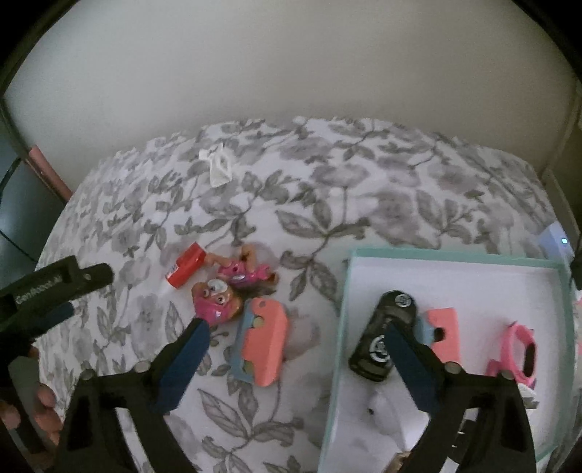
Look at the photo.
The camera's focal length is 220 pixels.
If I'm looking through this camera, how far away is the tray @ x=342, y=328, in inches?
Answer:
About 5.9 inches.
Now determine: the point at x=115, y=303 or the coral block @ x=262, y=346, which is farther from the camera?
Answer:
The point at x=115, y=303.
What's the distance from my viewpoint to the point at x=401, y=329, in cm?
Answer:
About 9.1 centimetres.
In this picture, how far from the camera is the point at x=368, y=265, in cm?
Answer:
About 18.9 centimetres.
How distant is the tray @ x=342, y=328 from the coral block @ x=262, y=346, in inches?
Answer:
About 2.4 inches.
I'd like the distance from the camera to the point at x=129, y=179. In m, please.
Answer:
About 0.369 metres.
